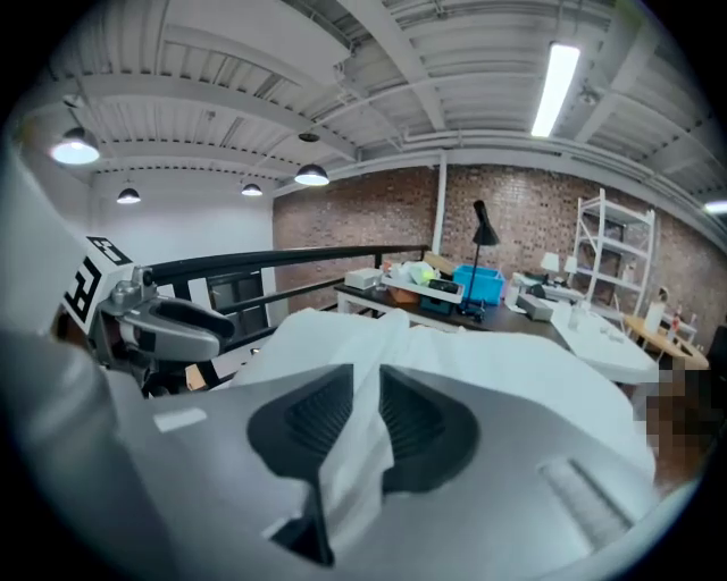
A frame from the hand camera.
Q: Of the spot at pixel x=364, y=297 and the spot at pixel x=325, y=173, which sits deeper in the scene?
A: the spot at pixel x=325, y=173
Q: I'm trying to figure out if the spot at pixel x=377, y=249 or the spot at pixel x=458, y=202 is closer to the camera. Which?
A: the spot at pixel x=377, y=249
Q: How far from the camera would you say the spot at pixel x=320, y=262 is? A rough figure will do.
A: approximately 4.5 m
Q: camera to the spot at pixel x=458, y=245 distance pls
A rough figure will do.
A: approximately 2.5 m
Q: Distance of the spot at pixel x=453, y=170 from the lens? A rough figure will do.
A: approximately 2.3 m
